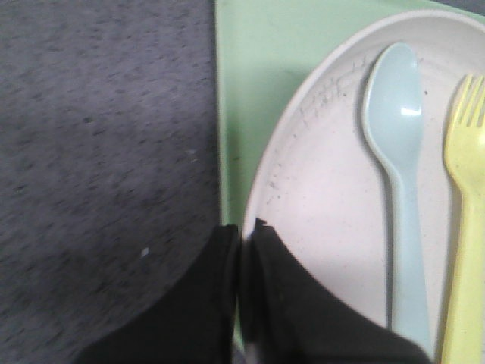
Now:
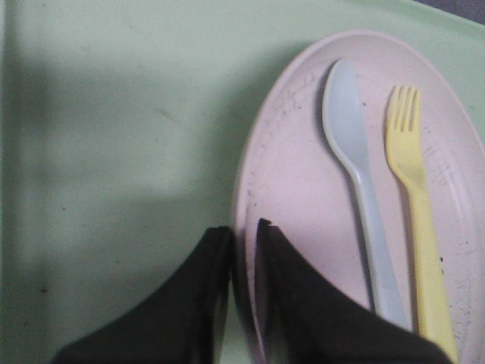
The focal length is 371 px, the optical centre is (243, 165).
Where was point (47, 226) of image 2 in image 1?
[232, 126]
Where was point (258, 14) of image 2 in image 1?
[331, 17]
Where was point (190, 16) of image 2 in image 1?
[293, 19]
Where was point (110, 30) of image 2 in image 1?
[253, 28]
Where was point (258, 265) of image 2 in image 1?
on the gripper
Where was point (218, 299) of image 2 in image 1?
on the gripper
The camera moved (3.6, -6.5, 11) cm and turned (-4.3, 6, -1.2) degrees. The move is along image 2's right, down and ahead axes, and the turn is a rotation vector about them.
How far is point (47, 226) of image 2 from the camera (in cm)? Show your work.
Match in image 1: (232, 126)
Lens distortion: small
With the camera's turn undone = (232, 126) rotated by (4.3, -6, 1.2) degrees = (194, 96)
Disparity in x = 194 − 47 = 147 px
Pixels from centre = 194 − 243 = -49 px
Depth = (focal length × move right − pixels from centre × move ahead) / disparity = (371 × 3.6 − (-49) × 11) / 147 = (1335.6 − (-539)) / 147 = 1874.6 / 147 = 12.8 cm
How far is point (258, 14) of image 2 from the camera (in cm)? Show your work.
Match in image 1: (331, 17)
Lens distortion: small
With the camera's turn undone = (331, 17) rotated by (4.3, -6, 1.2) degrees = (296, -11)
Disparity in x = 296 − 258 = 38 px
Pixels from centre = 296 − 243 = 53 px
Depth = (focal length × move right − pixels from centre × move ahead) / disparity = (371 × 3.6 − 53 × 11) / 38 = (1335.6 − 583) / 38 = 752.6 / 38 = 19.8 cm
